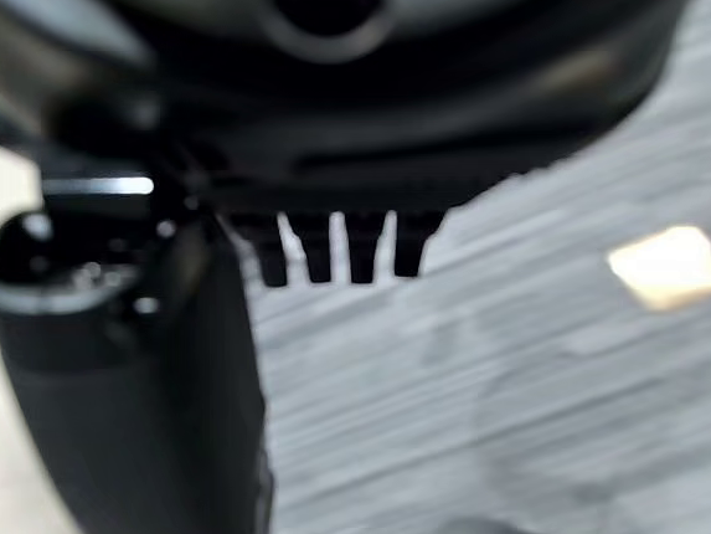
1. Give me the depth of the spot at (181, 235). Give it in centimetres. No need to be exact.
7cm
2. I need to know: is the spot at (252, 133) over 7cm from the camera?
No
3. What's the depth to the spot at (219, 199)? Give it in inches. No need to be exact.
3in
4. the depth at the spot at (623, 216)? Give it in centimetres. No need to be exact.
61cm
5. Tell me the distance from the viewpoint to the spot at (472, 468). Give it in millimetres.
550mm
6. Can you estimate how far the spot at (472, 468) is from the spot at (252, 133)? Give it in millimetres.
619mm
